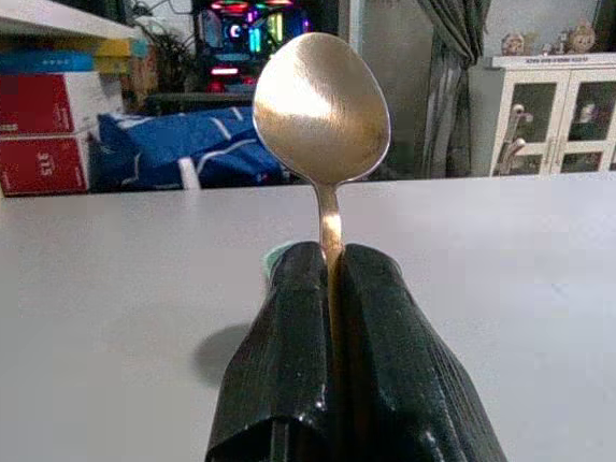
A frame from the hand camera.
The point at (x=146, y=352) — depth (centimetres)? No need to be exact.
The camera is 36 centimetres from the point at (x=146, y=352).
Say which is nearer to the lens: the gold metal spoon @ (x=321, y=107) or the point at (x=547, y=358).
It's the gold metal spoon @ (x=321, y=107).
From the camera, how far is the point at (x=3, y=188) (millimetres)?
I'd estimate 795 millimetres.
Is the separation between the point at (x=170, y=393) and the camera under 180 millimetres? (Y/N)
N.
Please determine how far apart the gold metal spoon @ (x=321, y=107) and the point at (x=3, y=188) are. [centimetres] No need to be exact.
~88 centimetres
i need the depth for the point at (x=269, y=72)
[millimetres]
That's 133 millimetres.
